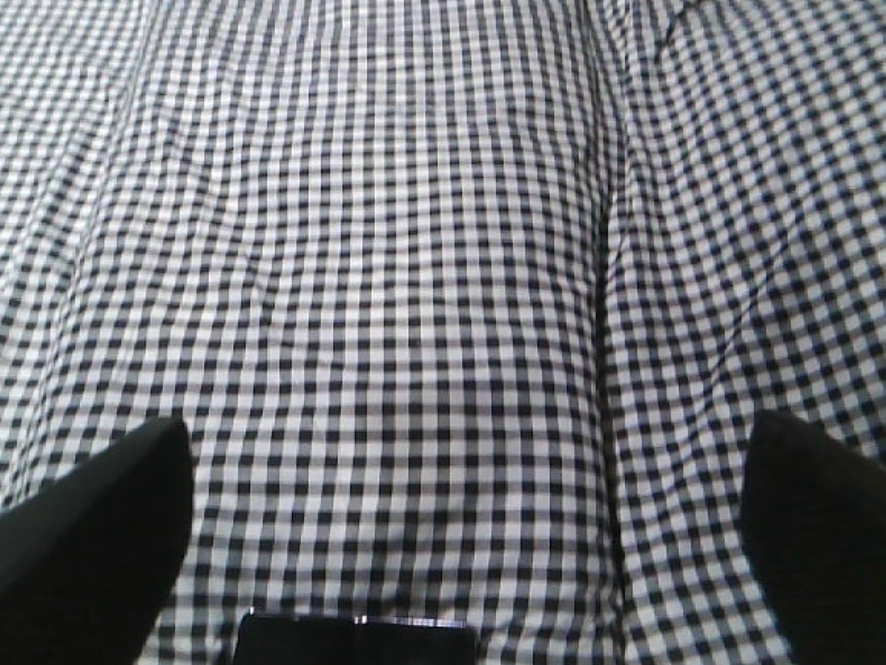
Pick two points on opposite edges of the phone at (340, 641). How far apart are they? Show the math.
Real size: about 16.7 cm
Opposite edges: (238, 641), (476, 641)
Size in pixels = 476 - 238 = 238 px
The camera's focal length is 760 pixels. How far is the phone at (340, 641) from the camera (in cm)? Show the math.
Distance from the camera = focal length * real size / size in pixels = 760 * 16.7 / 238 = 53.3 cm
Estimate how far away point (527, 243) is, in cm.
69.0
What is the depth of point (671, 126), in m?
0.647
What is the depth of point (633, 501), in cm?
62.6
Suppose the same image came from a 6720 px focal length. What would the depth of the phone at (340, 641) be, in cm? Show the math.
Distance from the camera = focal length * real size / size in pixels = 6720 * 16.7 / 238 = 471.5 cm
